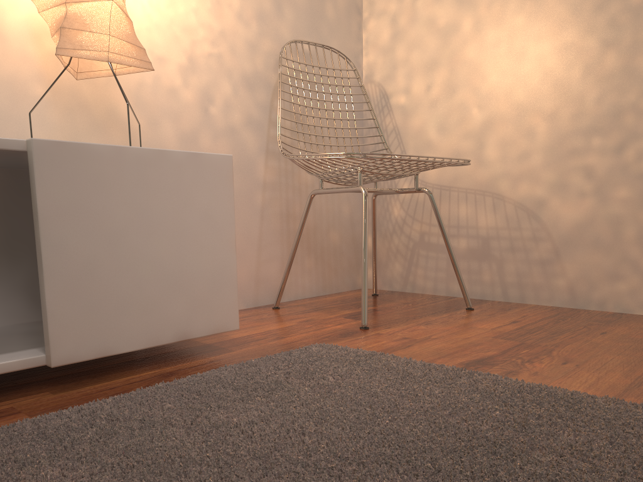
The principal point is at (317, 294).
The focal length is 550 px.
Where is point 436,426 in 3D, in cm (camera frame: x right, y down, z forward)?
(16, 18, 75)

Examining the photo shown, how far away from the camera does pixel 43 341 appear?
3.60ft

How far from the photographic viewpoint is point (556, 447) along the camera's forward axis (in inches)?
26.7

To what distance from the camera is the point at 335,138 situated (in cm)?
212

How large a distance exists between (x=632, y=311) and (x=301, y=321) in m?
0.98

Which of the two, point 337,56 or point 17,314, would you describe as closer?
point 17,314

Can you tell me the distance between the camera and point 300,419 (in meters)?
0.78

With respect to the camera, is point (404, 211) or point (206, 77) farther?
point (404, 211)

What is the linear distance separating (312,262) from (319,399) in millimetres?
1256

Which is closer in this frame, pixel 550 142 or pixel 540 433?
pixel 540 433

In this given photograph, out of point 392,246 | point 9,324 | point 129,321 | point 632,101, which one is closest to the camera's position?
point 129,321

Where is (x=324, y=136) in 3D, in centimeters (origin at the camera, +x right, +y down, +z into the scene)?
(2, -54, 189)

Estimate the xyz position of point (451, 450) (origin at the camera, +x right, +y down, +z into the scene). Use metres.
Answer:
(0.16, 0.19, 0.67)

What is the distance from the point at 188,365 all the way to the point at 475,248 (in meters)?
1.20

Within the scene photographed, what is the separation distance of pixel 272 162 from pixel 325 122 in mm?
317

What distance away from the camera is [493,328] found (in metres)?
1.48

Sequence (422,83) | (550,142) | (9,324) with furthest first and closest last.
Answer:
(422,83), (550,142), (9,324)

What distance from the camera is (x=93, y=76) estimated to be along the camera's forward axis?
51.8 inches

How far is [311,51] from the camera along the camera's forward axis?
199 centimetres

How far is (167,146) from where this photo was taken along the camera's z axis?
5.26ft

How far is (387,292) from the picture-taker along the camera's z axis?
2.18 metres

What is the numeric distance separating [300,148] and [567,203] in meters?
0.86

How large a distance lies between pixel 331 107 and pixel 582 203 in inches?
37.5
